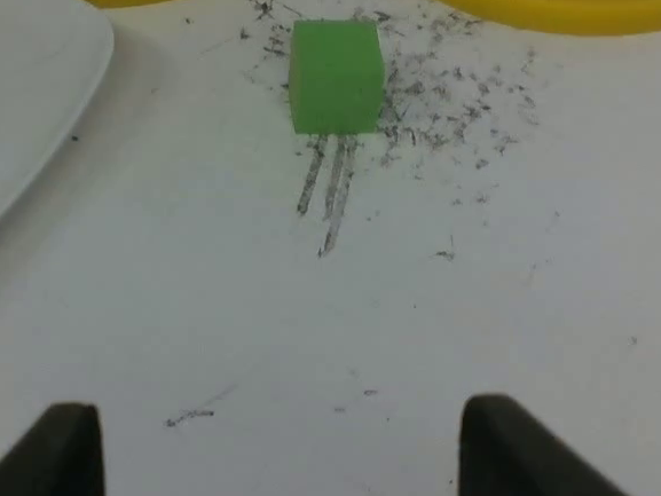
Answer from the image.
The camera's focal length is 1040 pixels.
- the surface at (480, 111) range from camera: 42 centimeters
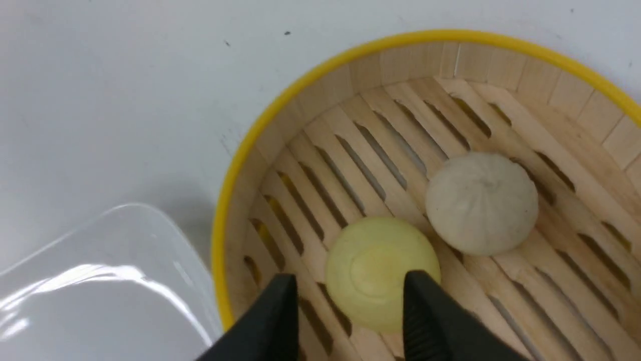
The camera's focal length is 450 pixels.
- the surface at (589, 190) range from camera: 22 centimeters
